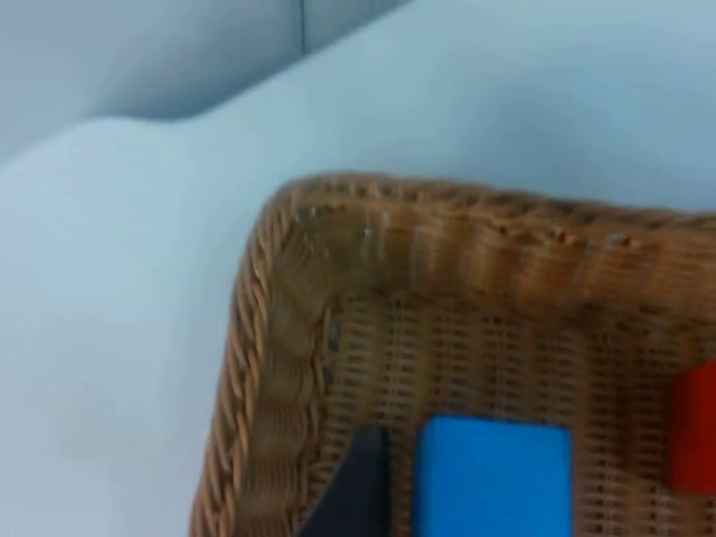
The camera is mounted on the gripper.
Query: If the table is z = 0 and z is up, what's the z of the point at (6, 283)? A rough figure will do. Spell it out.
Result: Zero centimetres
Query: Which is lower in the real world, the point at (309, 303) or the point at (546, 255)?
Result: The point at (309, 303)
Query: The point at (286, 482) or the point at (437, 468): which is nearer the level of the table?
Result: The point at (286, 482)
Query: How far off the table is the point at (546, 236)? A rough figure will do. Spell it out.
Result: Six centimetres
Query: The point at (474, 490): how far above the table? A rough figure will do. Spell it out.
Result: Six centimetres
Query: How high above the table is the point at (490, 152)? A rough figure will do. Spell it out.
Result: Zero centimetres
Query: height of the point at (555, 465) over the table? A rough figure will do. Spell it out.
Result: Six centimetres
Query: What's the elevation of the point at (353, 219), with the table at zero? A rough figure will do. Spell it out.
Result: Five centimetres
